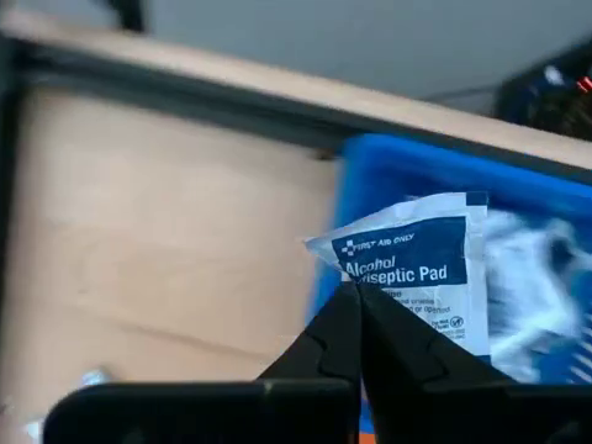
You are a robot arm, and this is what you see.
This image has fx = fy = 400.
Prompt: Not the pixel distance, the real one: how far is pixel (353, 333) from the white-and-blue alcohol pad packet at (415, 267)?
Response: 5.2cm

Prompt: Not the pixel distance, the real one: how far is pixel (435, 301) from pixel (111, 111)?
Response: 17.5cm

Prompt: Not the pixel distance, the real one: how far is pixel (501, 211) from pixel (199, 357)?
Response: 17.1cm

Prompt: Not the pixel distance, the real one: how far is pixel (122, 378) from pixel (526, 179)?
Response: 22.1cm

